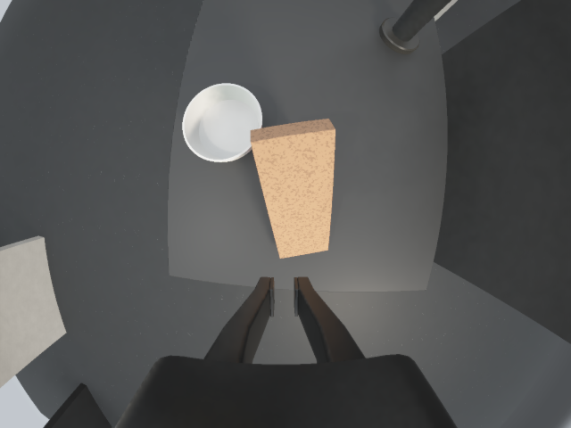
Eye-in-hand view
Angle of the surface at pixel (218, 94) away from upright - 8 deg
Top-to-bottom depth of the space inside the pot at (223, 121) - 5 cm
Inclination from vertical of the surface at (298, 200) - 47 deg
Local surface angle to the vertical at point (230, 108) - 90 deg
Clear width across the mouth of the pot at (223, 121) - 12 cm
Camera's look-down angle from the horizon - 82 deg
